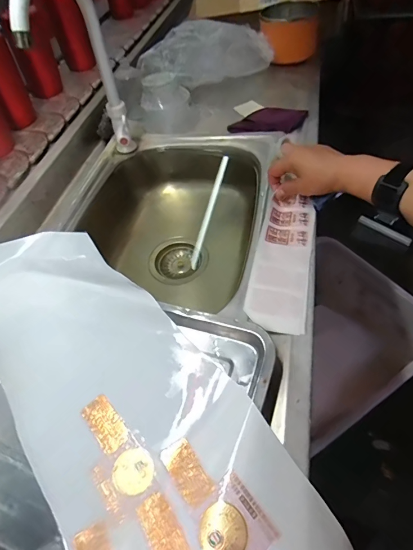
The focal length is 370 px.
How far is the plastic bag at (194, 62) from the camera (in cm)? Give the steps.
Endpoints: (122, 98), (264, 34)
True span ≈ 33.8 cm
Span in pixels = √((264 − 122)² + (98 − 34)²) = 156 px
Depth = focal length × true span / span in pixels = 370 × 33.8 / 156 = 80.2 cm
